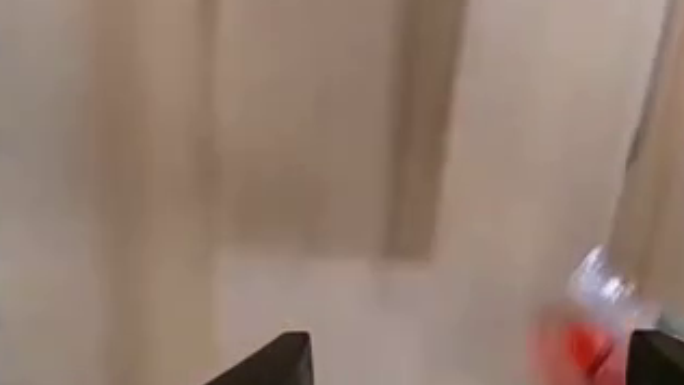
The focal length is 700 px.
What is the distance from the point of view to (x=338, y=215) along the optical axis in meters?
0.14

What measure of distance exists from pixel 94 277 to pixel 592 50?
4.25 inches

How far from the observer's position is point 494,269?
0.14 metres

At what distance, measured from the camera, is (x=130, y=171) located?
0.465 feet

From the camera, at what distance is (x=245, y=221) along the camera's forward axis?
14.2 centimetres

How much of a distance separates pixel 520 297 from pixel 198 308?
67mm

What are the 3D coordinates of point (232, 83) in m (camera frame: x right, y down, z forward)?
(-0.020, -0.020, 0.135)

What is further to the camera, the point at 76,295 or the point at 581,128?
the point at 76,295

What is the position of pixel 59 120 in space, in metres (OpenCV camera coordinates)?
(-0.053, -0.013, 0.140)

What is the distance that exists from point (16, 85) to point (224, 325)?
2.39 inches

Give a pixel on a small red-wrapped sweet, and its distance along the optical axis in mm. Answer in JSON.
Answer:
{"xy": [587, 381], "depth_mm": 143}

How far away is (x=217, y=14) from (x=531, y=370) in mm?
95

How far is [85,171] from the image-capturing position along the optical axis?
0.468ft

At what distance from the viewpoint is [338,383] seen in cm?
15.0

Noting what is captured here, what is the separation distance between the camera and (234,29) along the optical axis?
0.13 meters

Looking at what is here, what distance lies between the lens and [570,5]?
125 mm
